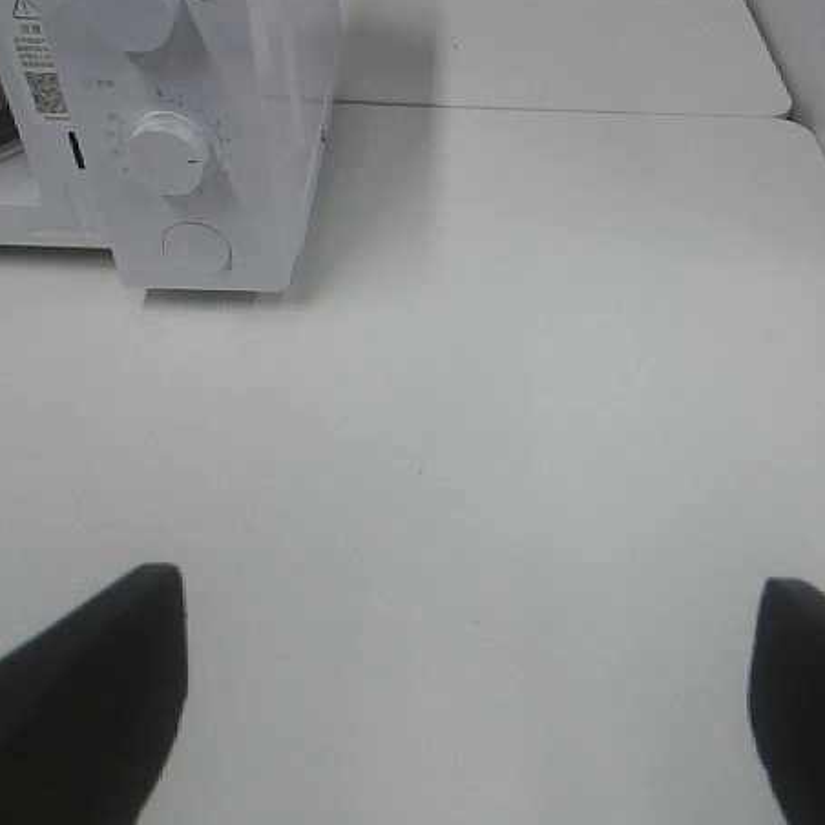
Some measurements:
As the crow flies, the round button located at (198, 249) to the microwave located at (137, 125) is 8cm.
